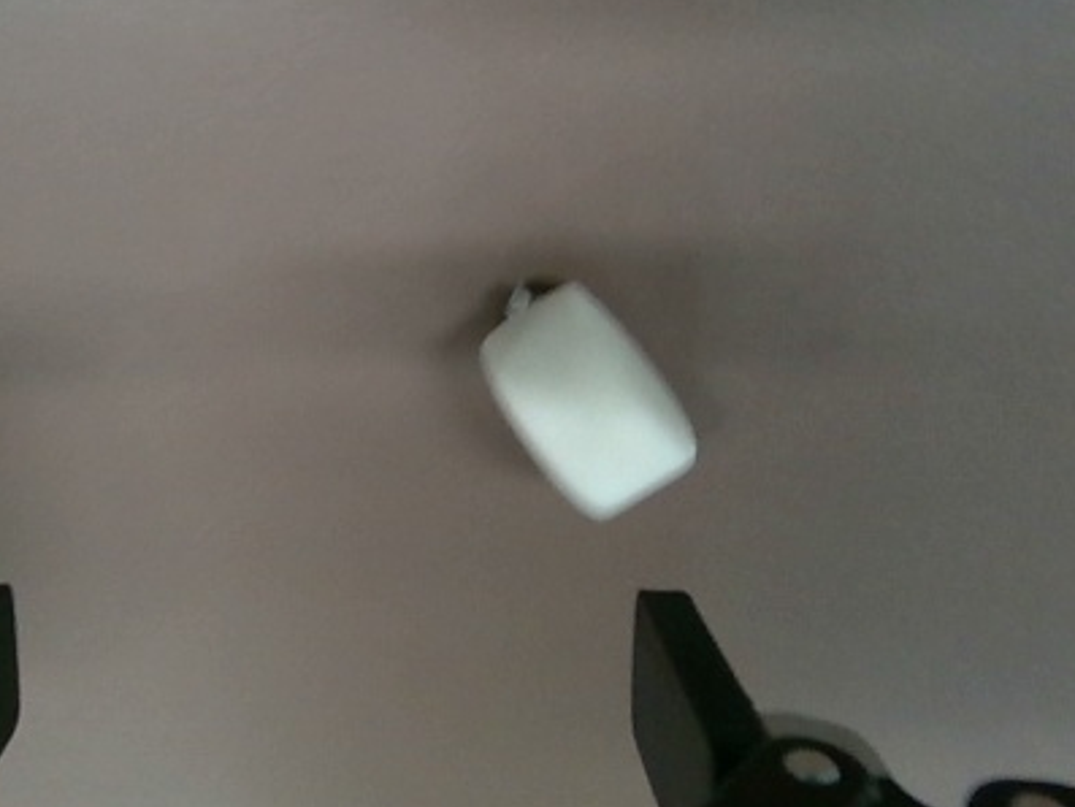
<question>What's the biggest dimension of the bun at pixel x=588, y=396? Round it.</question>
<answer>Roughly 7 centimetres.</answer>
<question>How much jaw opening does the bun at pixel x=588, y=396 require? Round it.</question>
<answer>Roughly 4 centimetres.</answer>
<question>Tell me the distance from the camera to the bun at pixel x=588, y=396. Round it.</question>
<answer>Roughly 28 centimetres.</answer>
